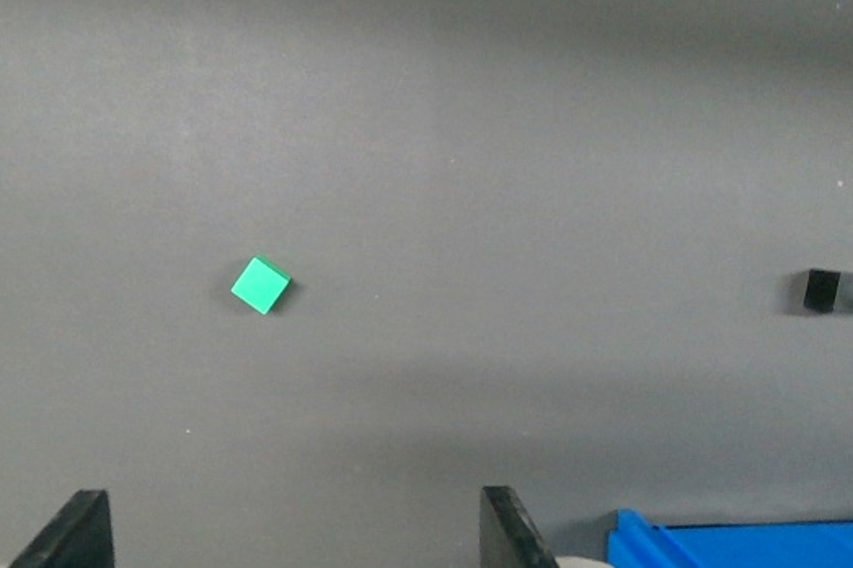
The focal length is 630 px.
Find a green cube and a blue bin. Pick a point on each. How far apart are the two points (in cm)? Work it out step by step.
Green cube: at (260, 286), depth ≈ 55.1 cm
Blue bin: at (733, 562), depth ≈ 53.4 cm
Offset across the image ≈ 46.8 cm
Depth offset = 55.1 - 53.4 = 1.7 cm
Distance = √(offset across the image² + depth offset²) = √(46.8² + 1.7²) = 46.8 cm
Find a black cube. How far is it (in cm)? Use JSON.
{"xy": [822, 289], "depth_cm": 56.8}
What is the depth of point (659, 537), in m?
0.546
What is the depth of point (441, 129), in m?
0.555
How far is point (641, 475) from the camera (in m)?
0.589
